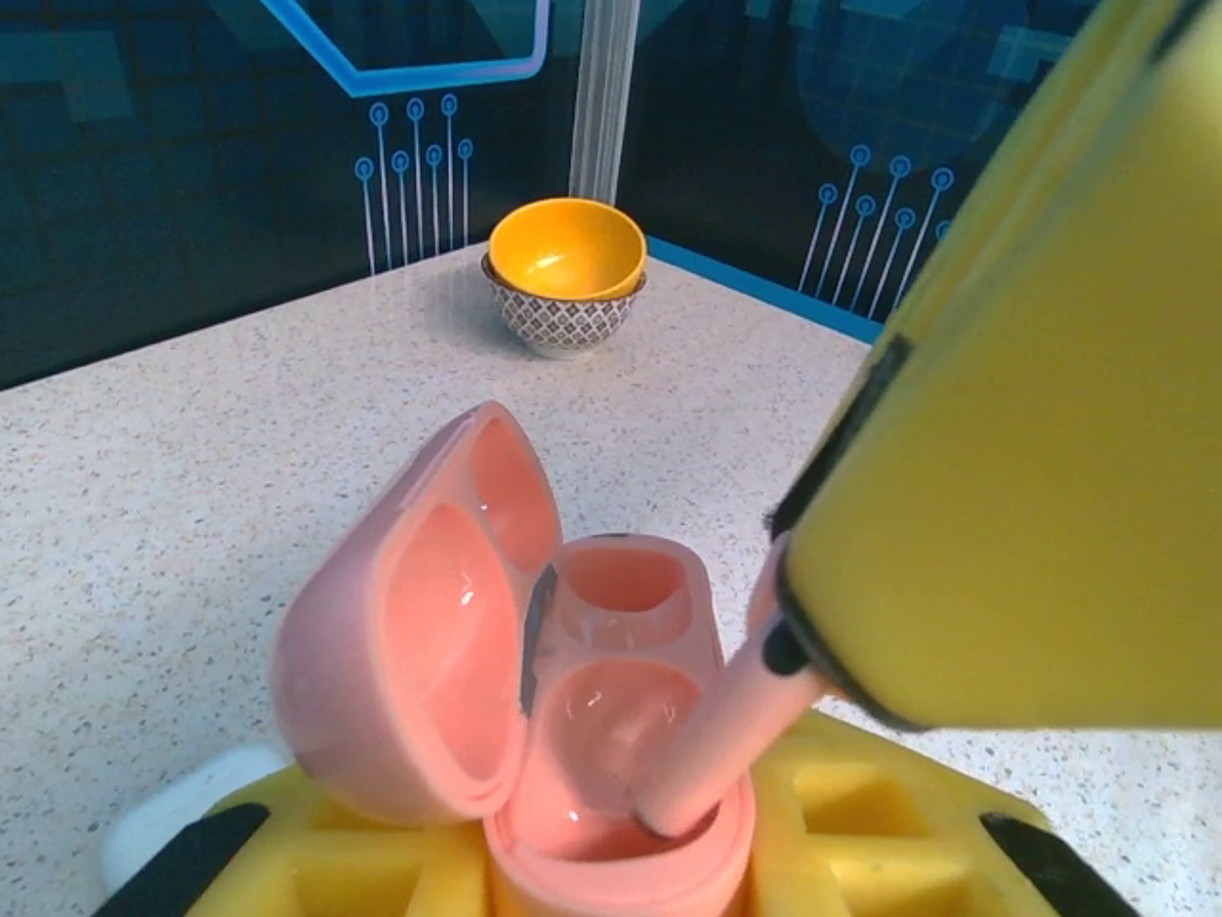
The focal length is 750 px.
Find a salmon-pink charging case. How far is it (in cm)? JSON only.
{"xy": [472, 667], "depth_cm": 6.5}
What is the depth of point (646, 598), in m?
0.099
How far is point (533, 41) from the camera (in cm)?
67.2
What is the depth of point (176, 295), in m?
0.514
